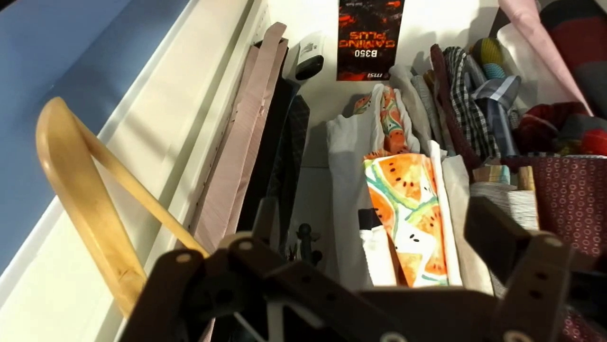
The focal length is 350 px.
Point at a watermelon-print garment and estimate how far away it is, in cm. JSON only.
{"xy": [401, 182], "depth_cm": 41.6}
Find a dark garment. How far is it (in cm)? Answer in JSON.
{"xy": [574, 18], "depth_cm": 55.5}
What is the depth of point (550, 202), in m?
0.371
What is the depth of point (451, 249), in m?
0.404
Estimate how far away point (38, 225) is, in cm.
24.8
